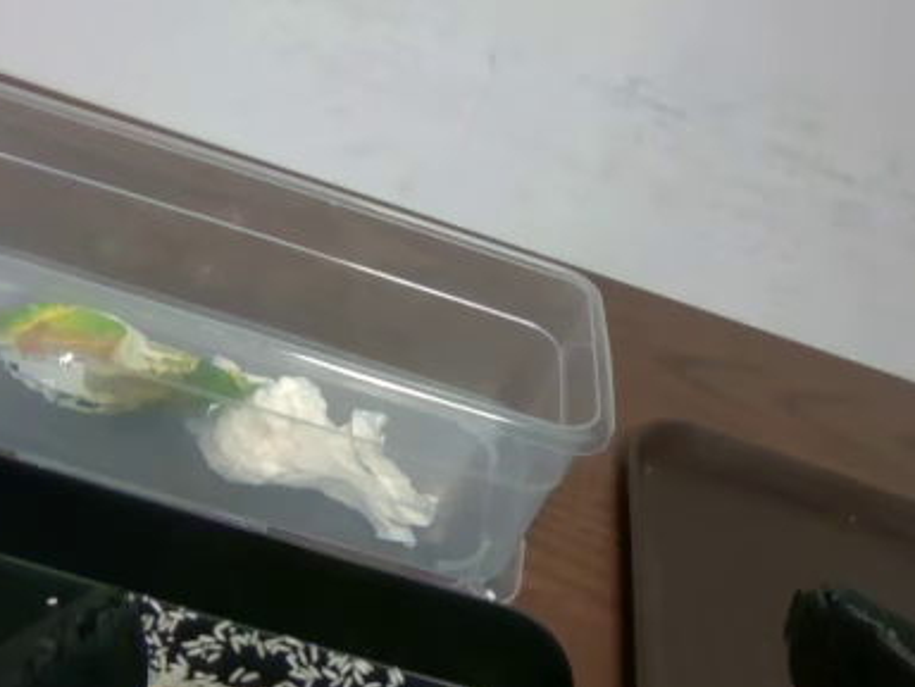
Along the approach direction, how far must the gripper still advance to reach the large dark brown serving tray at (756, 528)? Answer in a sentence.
The along-axis distance from the fingertips to the large dark brown serving tray at (756, 528) works out to 26.6 cm.
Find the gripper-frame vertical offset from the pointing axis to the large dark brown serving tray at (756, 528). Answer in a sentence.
The gripper's vertical error to the large dark brown serving tray at (756, 528), expressed in its own frame, is 20.1 cm down.
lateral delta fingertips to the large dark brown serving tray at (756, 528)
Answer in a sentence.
The left-right offset of the large dark brown serving tray at (756, 528) with respect to the end effector is 16.0 cm to the right.
